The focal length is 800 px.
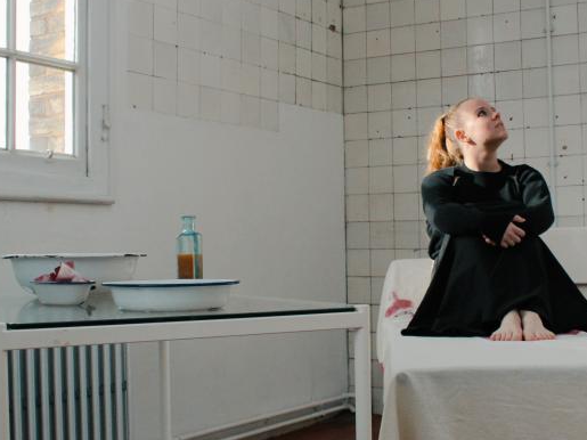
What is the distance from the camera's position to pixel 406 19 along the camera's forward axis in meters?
3.83

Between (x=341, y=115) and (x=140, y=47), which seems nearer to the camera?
(x=140, y=47)

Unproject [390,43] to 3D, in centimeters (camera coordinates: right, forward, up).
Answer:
(47, 387, 85)

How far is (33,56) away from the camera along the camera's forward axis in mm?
2636

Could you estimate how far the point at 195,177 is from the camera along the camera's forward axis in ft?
10.5

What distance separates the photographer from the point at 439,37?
3.73 metres

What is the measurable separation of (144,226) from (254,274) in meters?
0.62

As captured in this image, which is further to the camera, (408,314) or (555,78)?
(555,78)

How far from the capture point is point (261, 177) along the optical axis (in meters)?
3.48

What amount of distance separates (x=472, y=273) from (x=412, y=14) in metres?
2.09

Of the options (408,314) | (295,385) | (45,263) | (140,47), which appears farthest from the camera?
(295,385)

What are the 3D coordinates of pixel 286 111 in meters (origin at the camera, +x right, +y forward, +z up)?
(-0.03, 3.63, 0.49)

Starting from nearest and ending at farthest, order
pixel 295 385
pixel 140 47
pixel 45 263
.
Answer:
pixel 45 263 → pixel 140 47 → pixel 295 385

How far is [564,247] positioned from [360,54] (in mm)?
1568

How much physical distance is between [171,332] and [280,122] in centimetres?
224

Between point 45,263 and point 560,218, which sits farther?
point 560,218

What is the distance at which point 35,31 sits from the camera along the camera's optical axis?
268 cm

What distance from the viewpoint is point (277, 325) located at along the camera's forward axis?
5.07 feet

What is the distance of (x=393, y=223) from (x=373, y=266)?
9.0 inches

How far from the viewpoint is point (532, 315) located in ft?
6.31

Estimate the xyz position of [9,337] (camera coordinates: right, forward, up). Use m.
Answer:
(-0.46, 1.32, -0.19)

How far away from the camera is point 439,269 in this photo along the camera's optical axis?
2131mm

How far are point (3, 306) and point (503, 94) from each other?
250cm
